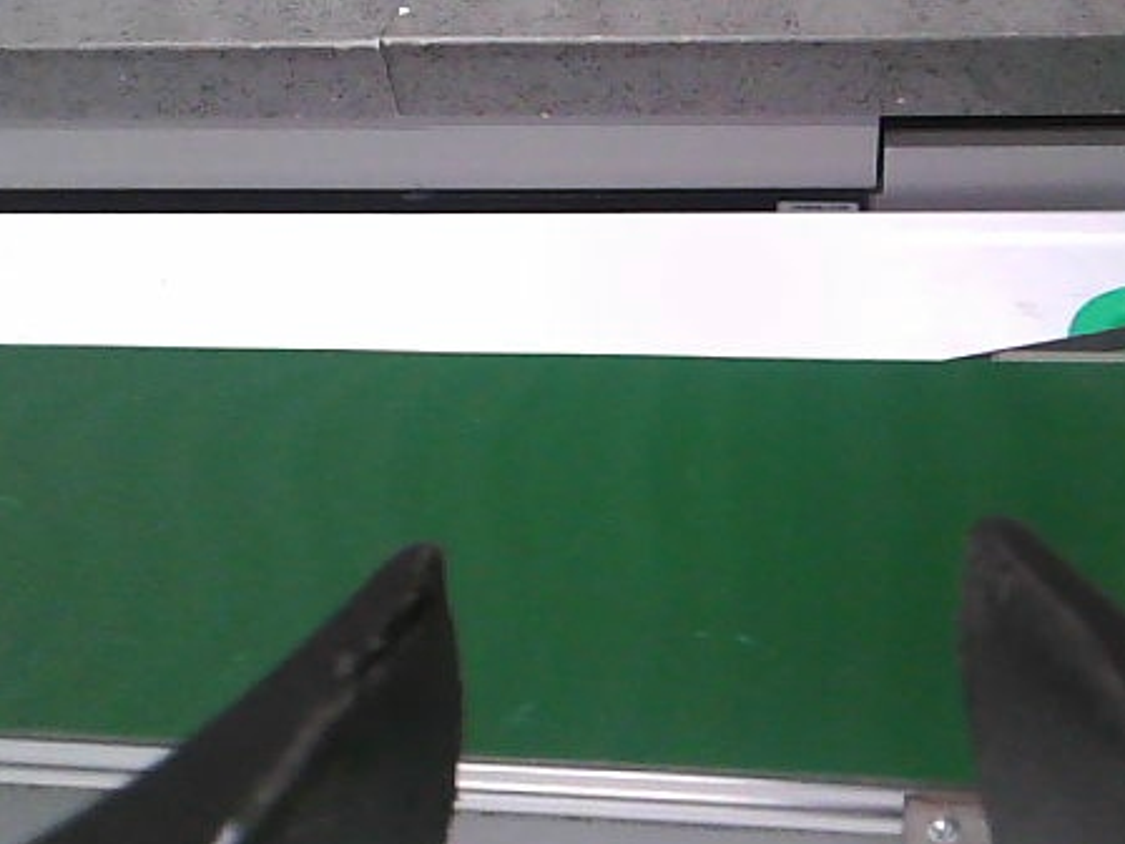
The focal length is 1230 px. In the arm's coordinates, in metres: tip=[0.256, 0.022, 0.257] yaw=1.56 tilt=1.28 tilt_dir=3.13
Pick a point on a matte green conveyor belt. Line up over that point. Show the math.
Matte green conveyor belt: pixel (709, 551)
Going straight down, the gripper lands: below the image
Gap right in the image ≈ -0.006 m
Gap up in the image ≈ 0.160 m
Image right, in the arm's axes = (cos(yaw), sin(yaw)) = (cos(1.56), sin(1.56)) = (0.011, 1.000)
Image up, in the arm's axes = (-sin(yaw), cos(yaw)) = (-1.000, 0.011)
Move = gap right · image right + gap up · image up = -0.006 · (0.011, 1.000) + 0.160 · (-1.000, 0.011) = (-0.160, -0.004) m
Target = tip + move = (0.256, 0.022) + (-0.160, -0.004) = (0.096, 0.018) m
Distance to move = √((-0.160)² + (-0.004)²) = 0.160 m
Lined up already (within 0.02 m)? 0.160 ≥ 0.02, so no
